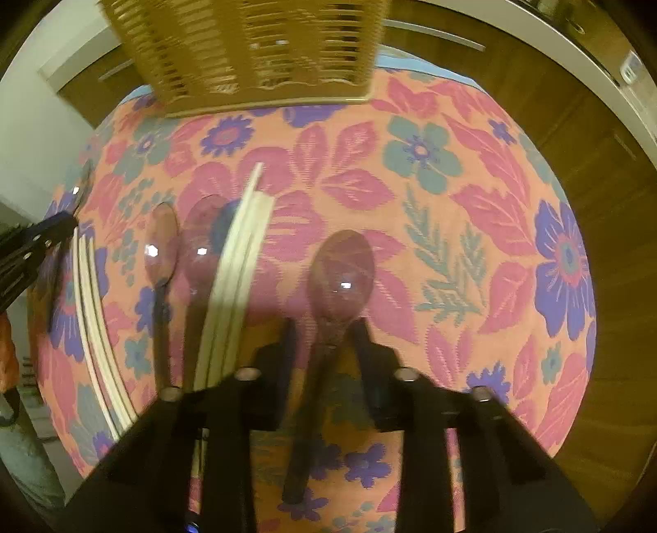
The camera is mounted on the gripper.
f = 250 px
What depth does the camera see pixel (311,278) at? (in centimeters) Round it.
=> Roughly 13cm.
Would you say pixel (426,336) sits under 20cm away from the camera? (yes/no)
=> yes
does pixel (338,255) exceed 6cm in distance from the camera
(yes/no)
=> yes
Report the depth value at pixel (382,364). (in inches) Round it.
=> It's roughly 4in from the lens.
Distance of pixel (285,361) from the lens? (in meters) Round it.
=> Close to 0.09m.
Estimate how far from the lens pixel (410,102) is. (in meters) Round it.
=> Around 0.16m.
